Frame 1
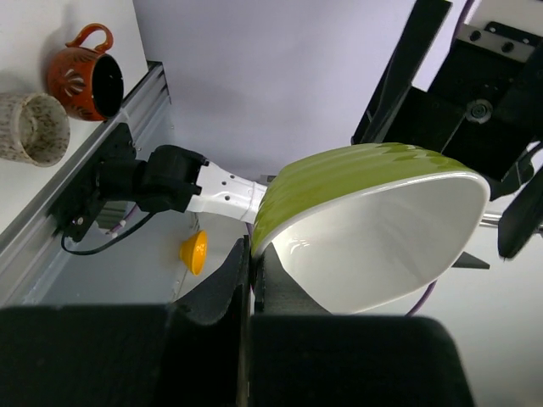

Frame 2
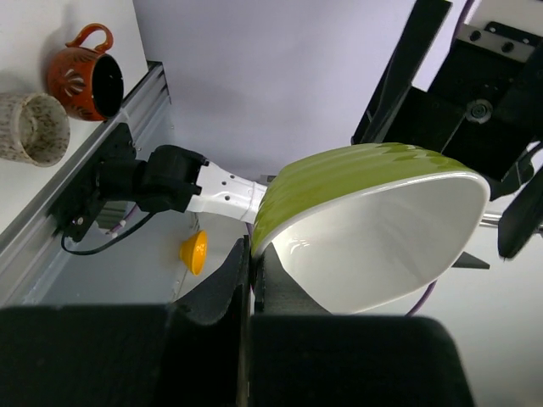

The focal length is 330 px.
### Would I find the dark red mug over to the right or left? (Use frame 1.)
left

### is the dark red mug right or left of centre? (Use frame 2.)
left

